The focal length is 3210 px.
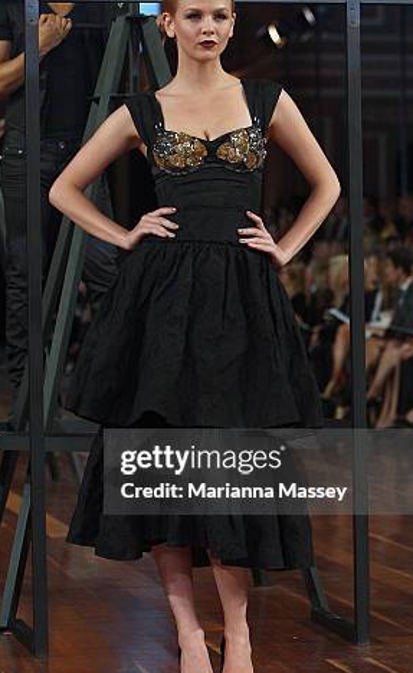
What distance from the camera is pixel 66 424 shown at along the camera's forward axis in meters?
8.03

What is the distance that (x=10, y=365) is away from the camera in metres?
9.71

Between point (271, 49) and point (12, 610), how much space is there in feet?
48.3

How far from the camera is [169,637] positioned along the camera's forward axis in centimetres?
726

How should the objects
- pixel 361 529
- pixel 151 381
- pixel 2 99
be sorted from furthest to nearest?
1. pixel 2 99
2. pixel 361 529
3. pixel 151 381

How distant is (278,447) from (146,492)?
0.89ft

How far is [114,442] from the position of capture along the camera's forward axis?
6.01 meters

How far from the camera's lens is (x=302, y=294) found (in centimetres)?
1818

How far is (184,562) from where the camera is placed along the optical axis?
5989 millimetres

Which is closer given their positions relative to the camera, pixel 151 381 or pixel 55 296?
pixel 151 381

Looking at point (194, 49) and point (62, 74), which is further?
point (62, 74)

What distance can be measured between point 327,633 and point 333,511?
361 centimetres

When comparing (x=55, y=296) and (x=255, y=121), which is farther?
(x=55, y=296)

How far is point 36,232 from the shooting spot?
22.5 feet

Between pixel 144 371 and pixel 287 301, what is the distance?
1.11ft

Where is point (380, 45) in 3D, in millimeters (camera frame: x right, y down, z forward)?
(1257, -2104, 23146)

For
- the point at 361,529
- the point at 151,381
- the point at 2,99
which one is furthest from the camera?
the point at 2,99

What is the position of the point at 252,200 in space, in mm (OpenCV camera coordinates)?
(87, -258, 6085)

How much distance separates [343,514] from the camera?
1098 centimetres

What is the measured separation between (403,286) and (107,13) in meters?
7.03

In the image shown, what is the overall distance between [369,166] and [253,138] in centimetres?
1906

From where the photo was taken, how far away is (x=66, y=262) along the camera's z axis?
7.73 meters

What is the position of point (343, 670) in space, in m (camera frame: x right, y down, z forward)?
(0.28, 0.69, 6.58)
